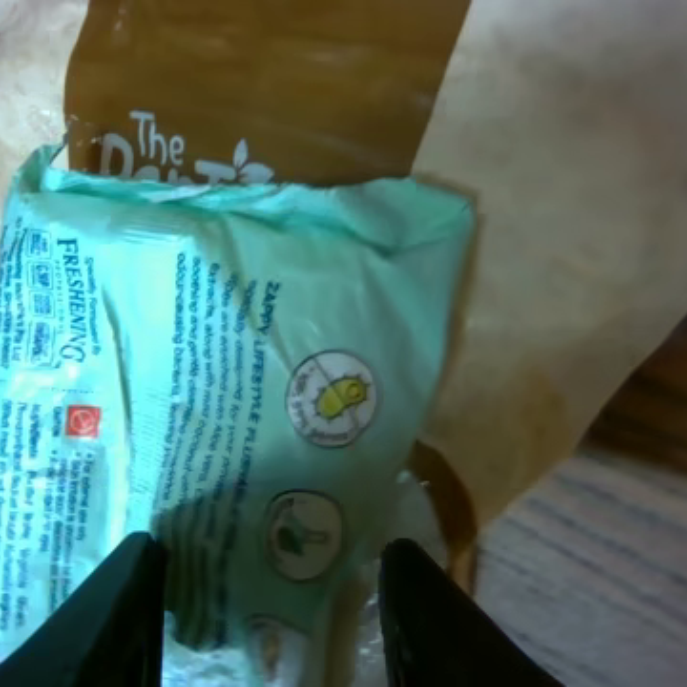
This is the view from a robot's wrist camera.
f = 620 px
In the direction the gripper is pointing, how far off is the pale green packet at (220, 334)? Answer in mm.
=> around 6 mm
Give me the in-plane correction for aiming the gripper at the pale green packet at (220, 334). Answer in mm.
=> 9 mm left, then 36 mm up
